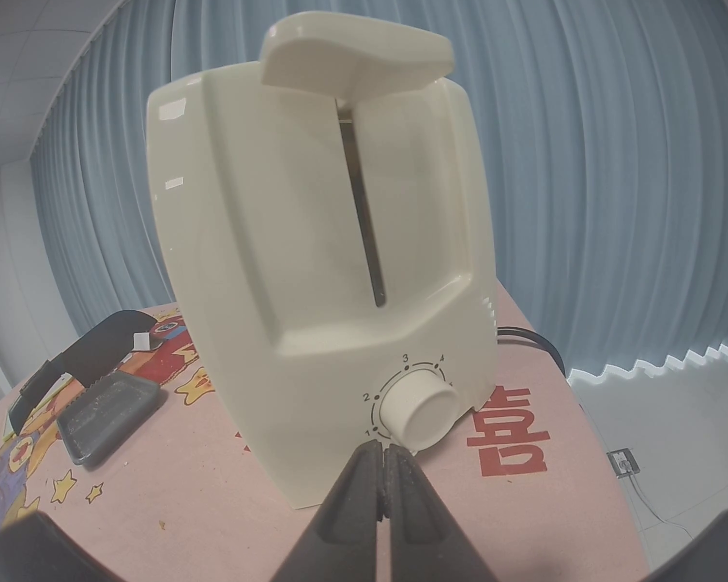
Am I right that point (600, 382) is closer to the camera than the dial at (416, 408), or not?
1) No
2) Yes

1

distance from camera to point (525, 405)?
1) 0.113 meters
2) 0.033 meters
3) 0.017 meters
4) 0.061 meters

1

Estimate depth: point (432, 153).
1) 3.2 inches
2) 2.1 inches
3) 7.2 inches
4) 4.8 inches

1

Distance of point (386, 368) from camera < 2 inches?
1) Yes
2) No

2

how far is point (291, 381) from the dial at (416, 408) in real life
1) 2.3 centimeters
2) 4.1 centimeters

2

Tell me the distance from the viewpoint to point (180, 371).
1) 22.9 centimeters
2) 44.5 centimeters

1

